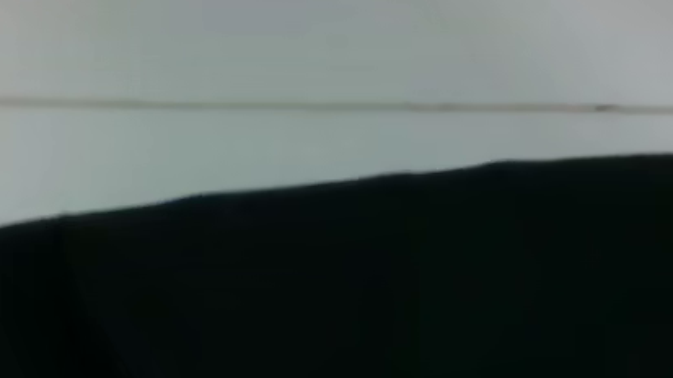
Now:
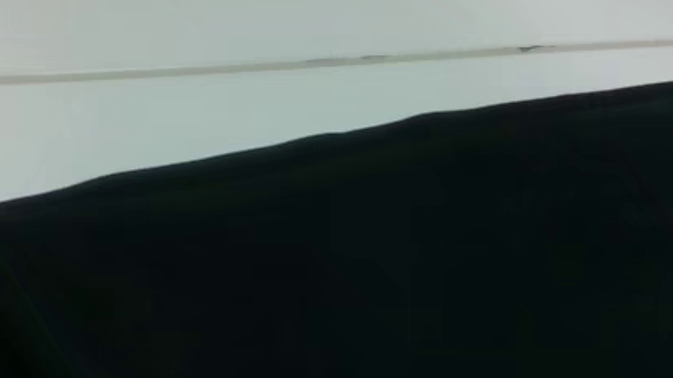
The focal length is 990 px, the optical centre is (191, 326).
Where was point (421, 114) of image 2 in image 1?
[496, 162]
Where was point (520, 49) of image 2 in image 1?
[595, 107]
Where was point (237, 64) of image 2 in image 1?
[324, 102]
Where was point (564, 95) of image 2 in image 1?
[636, 154]
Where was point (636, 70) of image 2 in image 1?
out of view
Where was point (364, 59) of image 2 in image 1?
[444, 106]
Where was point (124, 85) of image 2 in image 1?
[219, 114]
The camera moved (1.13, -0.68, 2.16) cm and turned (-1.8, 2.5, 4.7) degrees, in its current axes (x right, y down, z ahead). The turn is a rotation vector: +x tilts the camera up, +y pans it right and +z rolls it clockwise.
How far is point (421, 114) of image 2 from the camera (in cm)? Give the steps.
In image 1: (496, 162)
Lens distortion: small
With the camera's turn undone = (496, 162) rotated by (1.8, -2.5, -4.7) degrees = (435, 109)
Parallax in x = 435 - 421 = 14 px
Pixels from centre = 435 - 191 = 244 px
Depth = (focal length * move right - pixels from centre * move ahead) / parallax = (990 * 1.13 - 244 * 2.16) / 14 = (1118.7 - 527.04) / 14 = 591.66 / 14 = 42.3 cm
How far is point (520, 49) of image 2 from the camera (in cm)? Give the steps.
In image 1: (595, 107)
Lens distortion: small
With the camera's turn undone = (595, 107) rotated by (1.8, -2.5, -4.7) degrees = (528, 48)
Parallax in x = 528 - 520 = 8 px, too small to triangulate
Depth by eye ≈ 49.0 cm
